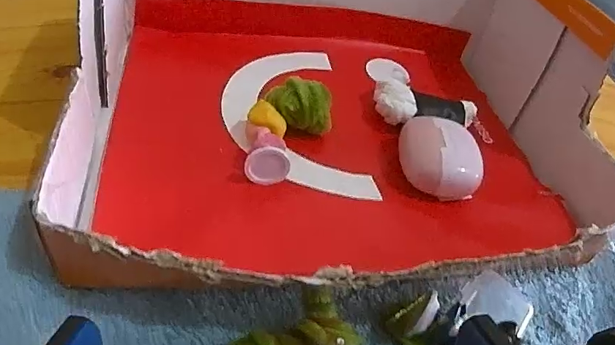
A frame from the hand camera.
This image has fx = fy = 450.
Prompt: How about the green fuzzy toy located at column 303, row 104, does it exceed 1.8 inches across? Return a boolean.
Response: False

Prompt: Based on this photo, what's the distance between the cardboard box located at column 539, row 47 and the green fuzzy toy located at column 303, row 104?
Response: About 7.0 inches, straight-line.

Prompt: Between the cardboard box located at column 539, row 47 and the green fuzzy toy located at column 303, row 104, which is at greater depth?
Response: Farther: the cardboard box

